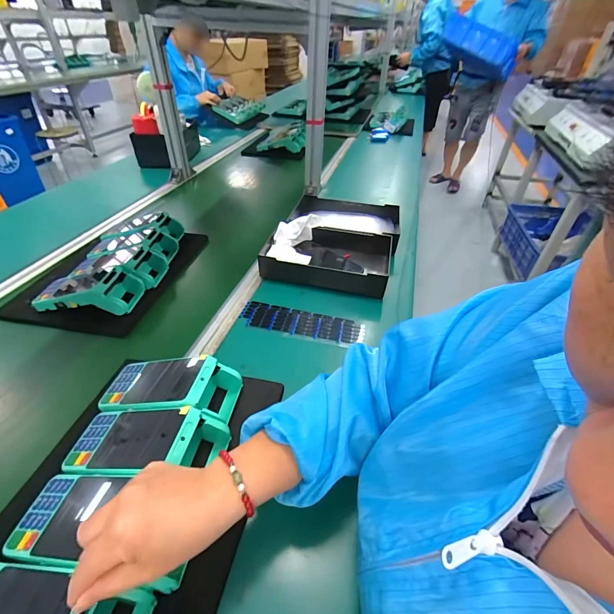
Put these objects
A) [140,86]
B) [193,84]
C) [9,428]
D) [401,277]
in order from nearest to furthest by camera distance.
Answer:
[9,428]
[401,277]
[140,86]
[193,84]

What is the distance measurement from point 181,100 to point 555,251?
192.3 cm

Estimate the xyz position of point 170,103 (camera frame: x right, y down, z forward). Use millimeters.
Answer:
(-405, -604, 984)

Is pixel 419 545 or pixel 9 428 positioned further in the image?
pixel 9 428

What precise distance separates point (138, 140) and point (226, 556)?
4.077 ft

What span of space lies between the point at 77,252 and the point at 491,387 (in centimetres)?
87.5

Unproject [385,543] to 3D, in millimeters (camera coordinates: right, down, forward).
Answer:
(56, 169, 237)

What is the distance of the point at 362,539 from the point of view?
0.265 metres

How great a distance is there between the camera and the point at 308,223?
736 millimetres

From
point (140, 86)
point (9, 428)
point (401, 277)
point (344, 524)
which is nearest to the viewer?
point (344, 524)

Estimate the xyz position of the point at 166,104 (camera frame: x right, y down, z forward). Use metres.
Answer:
(-0.417, -0.599, 0.982)

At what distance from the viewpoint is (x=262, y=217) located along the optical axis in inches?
51.84

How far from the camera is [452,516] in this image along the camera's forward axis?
0.656ft

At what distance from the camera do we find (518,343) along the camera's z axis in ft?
0.679

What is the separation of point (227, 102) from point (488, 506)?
77.27 inches

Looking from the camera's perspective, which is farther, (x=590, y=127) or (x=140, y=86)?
(x=590, y=127)

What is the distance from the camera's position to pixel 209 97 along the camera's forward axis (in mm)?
1629

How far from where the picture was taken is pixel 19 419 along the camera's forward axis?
0.539 meters

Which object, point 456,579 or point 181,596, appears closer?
point 456,579

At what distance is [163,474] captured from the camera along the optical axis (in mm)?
273

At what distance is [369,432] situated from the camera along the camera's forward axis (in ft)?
1.048

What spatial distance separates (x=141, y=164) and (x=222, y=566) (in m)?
1.241

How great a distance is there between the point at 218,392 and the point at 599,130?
1.823 meters
